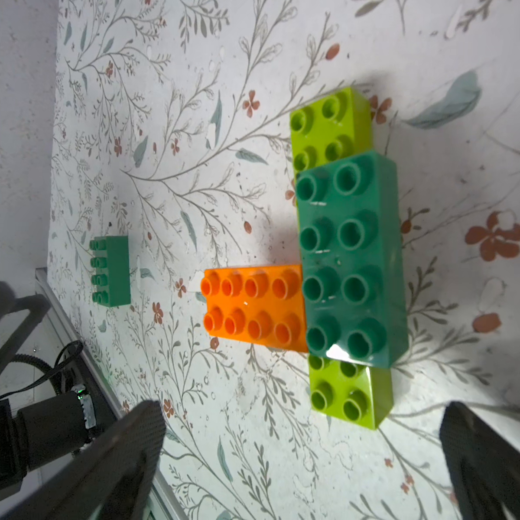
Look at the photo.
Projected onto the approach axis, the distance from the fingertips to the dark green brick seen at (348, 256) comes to 3.0 cm.
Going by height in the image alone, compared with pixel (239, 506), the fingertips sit higher.
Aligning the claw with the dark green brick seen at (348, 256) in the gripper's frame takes 1.6 cm to the right and 4.1 cm up.
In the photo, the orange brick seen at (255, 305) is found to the left of the gripper.
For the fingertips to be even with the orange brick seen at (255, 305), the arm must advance 4.8 cm.
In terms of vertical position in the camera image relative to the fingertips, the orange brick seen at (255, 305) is further up.
